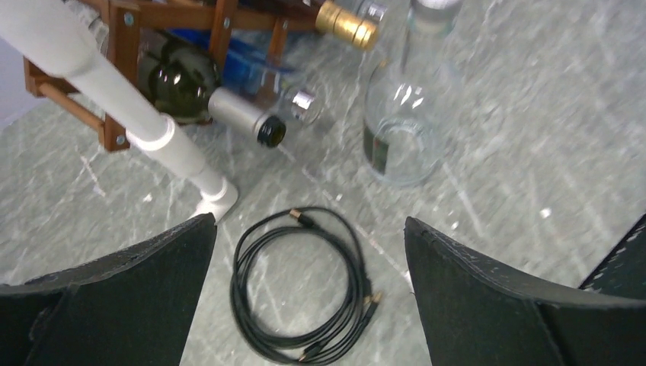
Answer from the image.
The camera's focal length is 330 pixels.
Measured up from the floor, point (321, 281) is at 0 millimetres.
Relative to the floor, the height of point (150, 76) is 173 millimetres.
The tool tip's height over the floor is 252 millimetres.
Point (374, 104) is 135 millimetres above the floor.
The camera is 397 millimetres above the floor.
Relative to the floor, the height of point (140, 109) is 209 millimetres.
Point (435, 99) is 151 millimetres above the floor.
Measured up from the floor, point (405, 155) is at 89 millimetres.
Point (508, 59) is 0 millimetres above the floor.
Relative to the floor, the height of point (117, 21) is 227 millimetres.
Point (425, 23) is 228 millimetres above the floor.
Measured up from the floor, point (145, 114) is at 203 millimetres.
